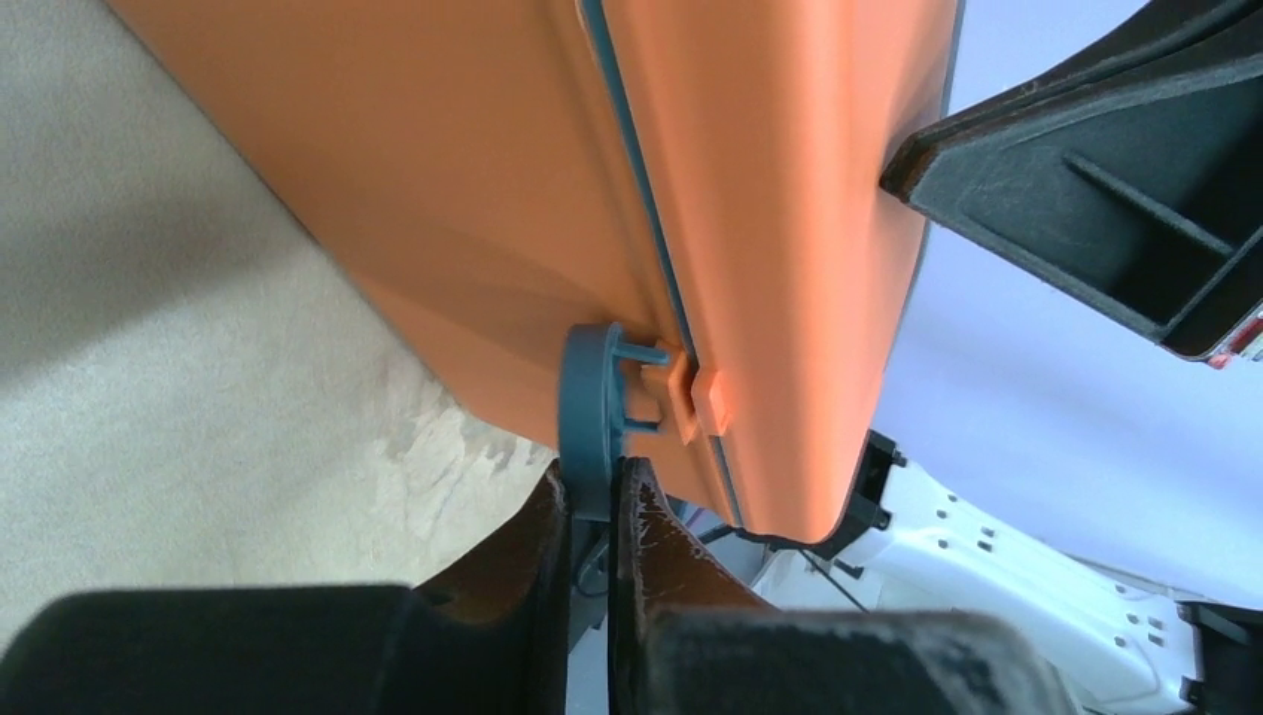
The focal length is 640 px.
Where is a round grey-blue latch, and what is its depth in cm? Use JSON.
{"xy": [593, 423], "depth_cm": 11.8}
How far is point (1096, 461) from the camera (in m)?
0.623
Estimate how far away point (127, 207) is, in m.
0.147
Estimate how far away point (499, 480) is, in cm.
30.9
